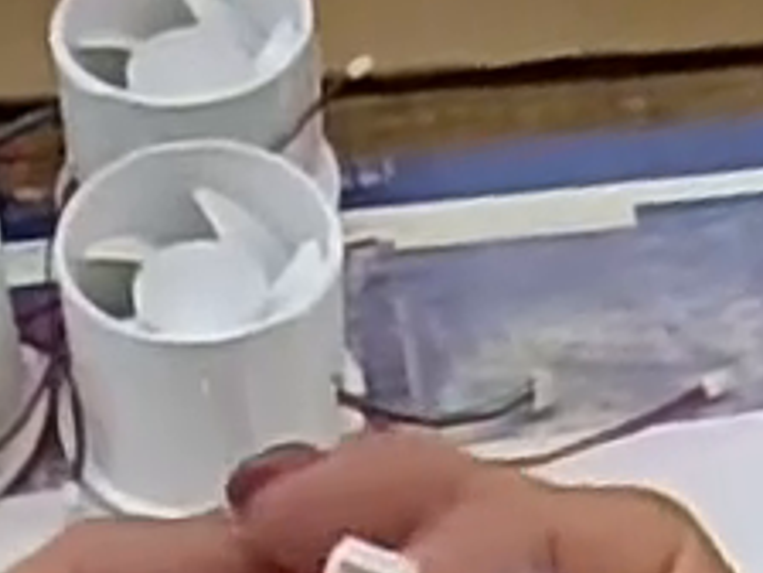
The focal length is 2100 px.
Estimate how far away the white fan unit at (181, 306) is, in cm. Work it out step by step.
Opposite edges: (193, 141), (193, 515)
Real size: about 7.0 cm
Size in pixels = 515 - 141 = 374 px
Distance = focal length * real size / size in pixels = 2100 * 7.0 / 374 = 39.3 cm
